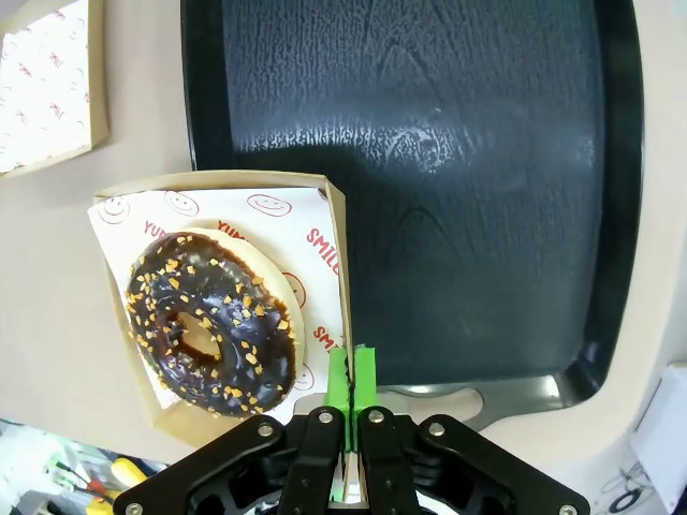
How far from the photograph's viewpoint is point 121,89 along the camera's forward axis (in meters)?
0.23

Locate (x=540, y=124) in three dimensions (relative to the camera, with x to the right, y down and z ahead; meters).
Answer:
(0.126, -0.092, 0.217)

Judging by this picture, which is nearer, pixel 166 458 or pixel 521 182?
pixel 521 182

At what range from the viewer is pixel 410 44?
0.21m

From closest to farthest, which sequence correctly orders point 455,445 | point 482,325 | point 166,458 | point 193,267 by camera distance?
point 455,445 < point 193,267 < point 482,325 < point 166,458

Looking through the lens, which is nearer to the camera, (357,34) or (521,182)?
(357,34)

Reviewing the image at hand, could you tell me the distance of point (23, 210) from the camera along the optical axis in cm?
27.4

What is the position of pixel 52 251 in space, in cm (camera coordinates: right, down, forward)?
(-26.9, -1.4, 28.6)

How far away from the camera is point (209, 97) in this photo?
21.7cm

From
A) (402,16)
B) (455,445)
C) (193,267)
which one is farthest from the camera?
(402,16)

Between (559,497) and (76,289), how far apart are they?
0.37m

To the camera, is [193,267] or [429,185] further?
[429,185]

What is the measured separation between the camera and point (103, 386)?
33.5 cm

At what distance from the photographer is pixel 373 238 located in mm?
251

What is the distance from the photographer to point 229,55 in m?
0.22

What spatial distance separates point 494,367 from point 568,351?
6.5 cm

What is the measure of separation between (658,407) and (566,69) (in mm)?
1823

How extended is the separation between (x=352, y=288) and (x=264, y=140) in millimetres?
114

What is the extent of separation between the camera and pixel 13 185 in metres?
0.27

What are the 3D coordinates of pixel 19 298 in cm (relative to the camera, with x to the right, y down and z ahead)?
(-34.6, 3.4, 31.0)

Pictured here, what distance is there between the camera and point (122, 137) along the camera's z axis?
247 mm

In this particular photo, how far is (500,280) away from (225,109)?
0.22 m

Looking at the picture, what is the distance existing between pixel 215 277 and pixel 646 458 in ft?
6.77
